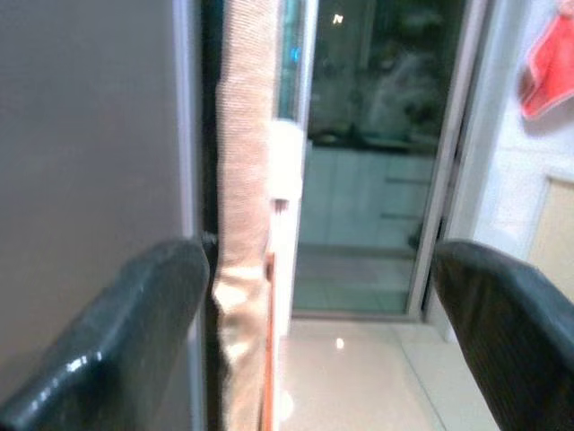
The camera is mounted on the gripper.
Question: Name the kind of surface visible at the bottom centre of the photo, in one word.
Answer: Floor

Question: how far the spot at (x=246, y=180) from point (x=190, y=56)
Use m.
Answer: 0.068 m.

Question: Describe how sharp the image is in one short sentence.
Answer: The image is blurry, with soft edges throughout.

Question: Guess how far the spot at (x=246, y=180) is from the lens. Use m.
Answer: 0.204 m.

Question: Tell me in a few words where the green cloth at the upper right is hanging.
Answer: It's red, hanging by the wall.

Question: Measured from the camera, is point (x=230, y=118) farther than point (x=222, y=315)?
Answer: Nope.

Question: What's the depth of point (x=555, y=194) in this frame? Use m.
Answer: 1.218 m.

